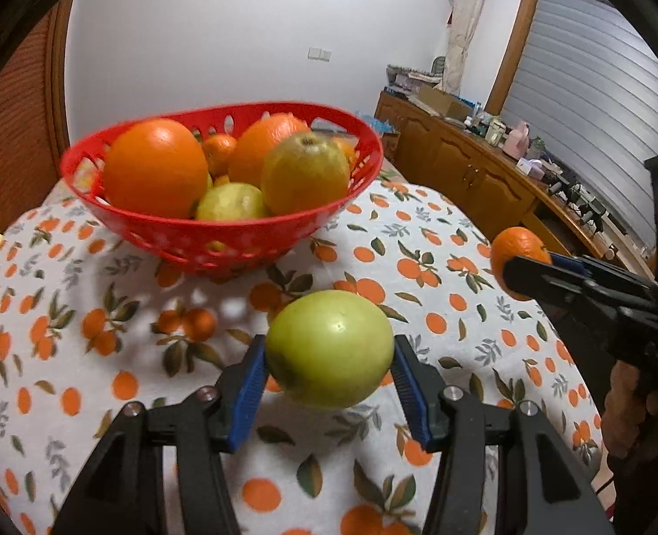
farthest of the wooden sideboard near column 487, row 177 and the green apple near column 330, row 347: The wooden sideboard.
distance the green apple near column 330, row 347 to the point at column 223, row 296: 0.126 meters.
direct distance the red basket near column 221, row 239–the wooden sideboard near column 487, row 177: 1.430 meters.
